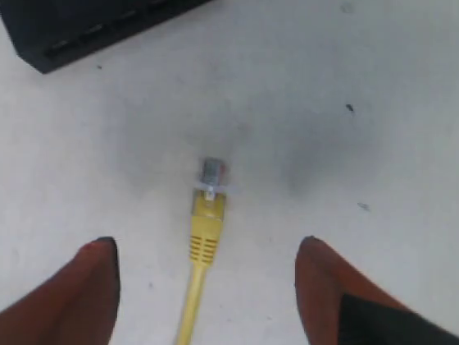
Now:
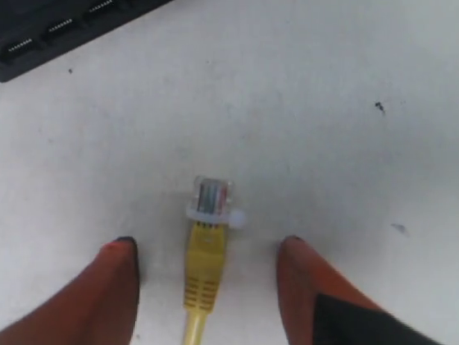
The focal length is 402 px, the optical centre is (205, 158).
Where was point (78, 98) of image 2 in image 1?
[105, 90]
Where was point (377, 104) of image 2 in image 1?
[348, 106]
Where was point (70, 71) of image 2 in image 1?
[100, 67]
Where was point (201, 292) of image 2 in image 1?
[203, 248]
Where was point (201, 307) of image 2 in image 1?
[203, 260]
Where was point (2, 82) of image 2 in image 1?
[43, 73]
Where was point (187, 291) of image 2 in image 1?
[191, 246]
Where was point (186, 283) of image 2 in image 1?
[191, 240]
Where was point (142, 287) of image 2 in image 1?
[154, 243]
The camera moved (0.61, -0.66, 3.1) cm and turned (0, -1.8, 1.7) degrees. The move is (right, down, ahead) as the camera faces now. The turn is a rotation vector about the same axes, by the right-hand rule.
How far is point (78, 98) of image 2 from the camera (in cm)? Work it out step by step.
Same point in image 1: (105, 90)
Lens distortion: small
With the camera's turn undone = (105, 90) rotated by (0, 1.8, -1.7) degrees = (116, 93)
Parallax in x = 116 - 78 = 38 px
Pixels from centre = 116 - 205 = -89 px
Depth = (focal length · move right - pixels from centre · move ahead) / parallax = (402 · 0.61 - (-89) · 3.1) / 38 = (245.22 - (-275.9)) / 38 = 521.12 / 38 = 13.7 cm
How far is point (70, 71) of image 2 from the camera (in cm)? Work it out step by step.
Same point in image 1: (100, 67)
Lens distortion: small
With the camera's turn undone = (100, 67) rotated by (0, 1.8, -1.7) degrees = (111, 71)
Parallax in x = 111 - 70 = 41 px
Pixels from centre = 111 - 205 = -94 px
Depth = (focal length · move right - pixels from centre · move ahead) / parallax = (402 · 0.61 - (-94) · 3.1) / 41 = (245.22 - (-291.4)) / 41 = 536.62 / 41 = 13.1 cm
